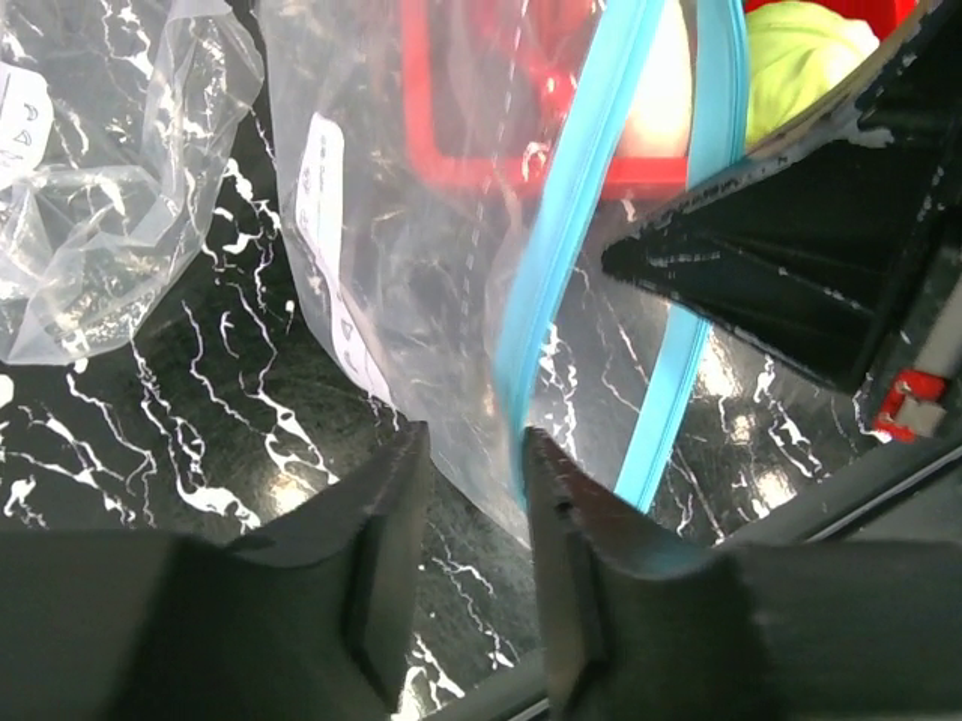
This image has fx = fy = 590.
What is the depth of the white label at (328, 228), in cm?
34.5
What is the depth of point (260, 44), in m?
0.36
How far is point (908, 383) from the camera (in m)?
0.12
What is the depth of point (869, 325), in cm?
13.0
